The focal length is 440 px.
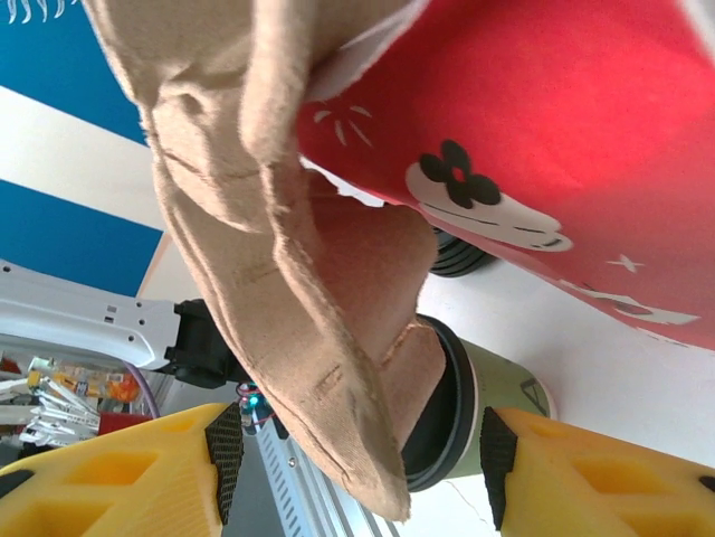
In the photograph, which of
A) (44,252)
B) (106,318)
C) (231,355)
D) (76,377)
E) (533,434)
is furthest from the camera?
(76,377)

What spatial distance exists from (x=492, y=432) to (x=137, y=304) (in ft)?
1.388

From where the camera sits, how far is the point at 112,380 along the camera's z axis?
1.008m

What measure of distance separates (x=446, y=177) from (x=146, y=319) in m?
0.411

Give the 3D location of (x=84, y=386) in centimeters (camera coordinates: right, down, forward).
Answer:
(-60.2, 26.2, 96.7)

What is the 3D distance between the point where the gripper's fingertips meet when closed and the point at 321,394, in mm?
16

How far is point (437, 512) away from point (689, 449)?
170 millimetres

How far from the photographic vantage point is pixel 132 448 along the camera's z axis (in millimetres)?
71

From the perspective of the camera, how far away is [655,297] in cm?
11.8

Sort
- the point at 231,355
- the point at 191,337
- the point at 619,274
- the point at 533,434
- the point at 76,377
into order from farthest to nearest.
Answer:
the point at 76,377
the point at 231,355
the point at 191,337
the point at 619,274
the point at 533,434

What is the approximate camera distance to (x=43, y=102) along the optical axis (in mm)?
587

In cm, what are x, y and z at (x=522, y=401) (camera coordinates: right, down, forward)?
(9.1, 7.2, 23.8)

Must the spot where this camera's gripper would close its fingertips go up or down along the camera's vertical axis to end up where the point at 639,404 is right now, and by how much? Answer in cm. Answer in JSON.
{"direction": "down", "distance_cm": 4.0}

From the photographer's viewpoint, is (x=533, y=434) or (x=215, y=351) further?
(x=215, y=351)

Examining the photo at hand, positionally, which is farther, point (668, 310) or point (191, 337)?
point (191, 337)

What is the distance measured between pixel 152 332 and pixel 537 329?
350 mm

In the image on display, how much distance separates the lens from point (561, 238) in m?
0.098

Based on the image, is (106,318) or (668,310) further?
(106,318)

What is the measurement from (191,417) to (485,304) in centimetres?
28.1

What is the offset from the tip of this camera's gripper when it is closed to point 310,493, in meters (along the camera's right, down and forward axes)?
(-0.047, 0.191, 0.342)

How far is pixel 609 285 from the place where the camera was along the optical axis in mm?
120

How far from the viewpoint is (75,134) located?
0.618m

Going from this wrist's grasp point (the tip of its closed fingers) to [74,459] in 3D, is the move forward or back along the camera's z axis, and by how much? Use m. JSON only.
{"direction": "back", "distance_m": 0.027}

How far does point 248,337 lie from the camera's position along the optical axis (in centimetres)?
8.6

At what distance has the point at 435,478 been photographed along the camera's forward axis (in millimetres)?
199

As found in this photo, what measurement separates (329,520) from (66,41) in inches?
25.77

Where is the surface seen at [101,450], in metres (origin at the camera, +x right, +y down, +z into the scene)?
(-0.041, 0.029, 0.071)
